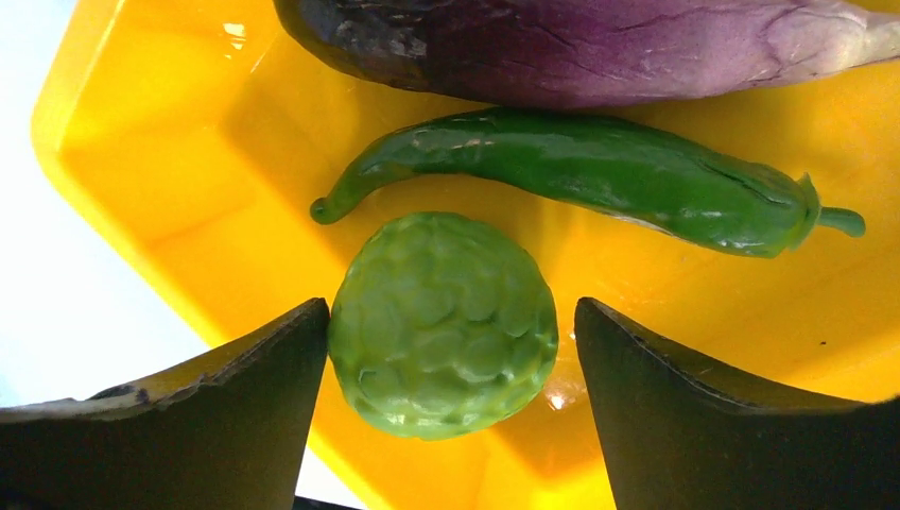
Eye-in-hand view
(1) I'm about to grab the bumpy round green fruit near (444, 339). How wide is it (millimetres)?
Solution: roughly 64 mm
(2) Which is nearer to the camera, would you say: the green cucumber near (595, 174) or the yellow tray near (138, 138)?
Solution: the green cucumber
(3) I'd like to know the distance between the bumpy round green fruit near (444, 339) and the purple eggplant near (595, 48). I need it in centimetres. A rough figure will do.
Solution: roughly 8 cm
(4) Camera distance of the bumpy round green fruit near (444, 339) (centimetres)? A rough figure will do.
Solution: roughly 11 cm
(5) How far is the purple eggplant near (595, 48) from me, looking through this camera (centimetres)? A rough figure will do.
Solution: roughly 11 cm
